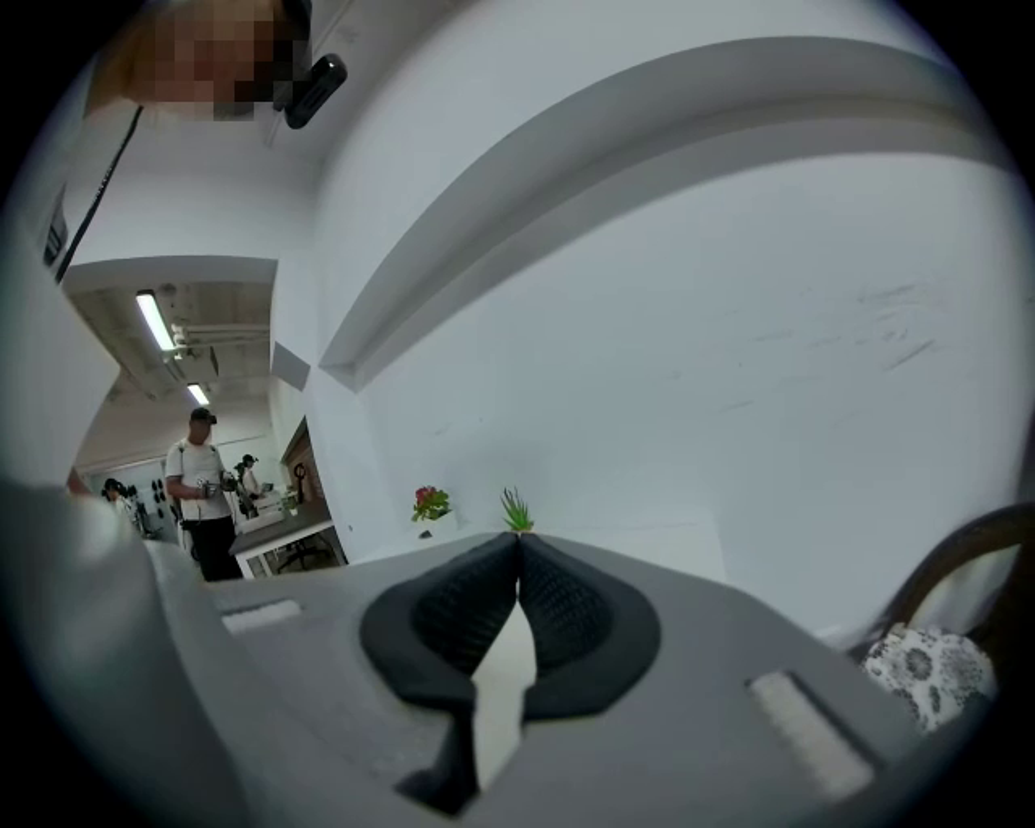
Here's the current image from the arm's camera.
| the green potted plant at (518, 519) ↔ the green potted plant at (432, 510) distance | 26.9 centimeters |
